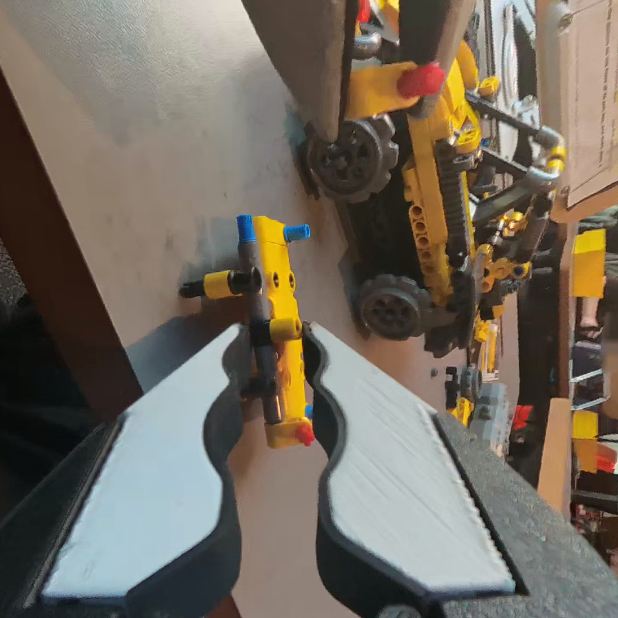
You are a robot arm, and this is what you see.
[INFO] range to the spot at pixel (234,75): 17.1 centimeters
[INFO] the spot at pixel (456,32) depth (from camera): 9.5 centimeters
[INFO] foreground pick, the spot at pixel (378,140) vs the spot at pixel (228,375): the spot at pixel (228,375)
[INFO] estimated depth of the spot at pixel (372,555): 6.4 centimeters
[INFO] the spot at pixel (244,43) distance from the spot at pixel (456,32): 10.4 centimeters
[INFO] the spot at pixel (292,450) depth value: 18.9 centimeters
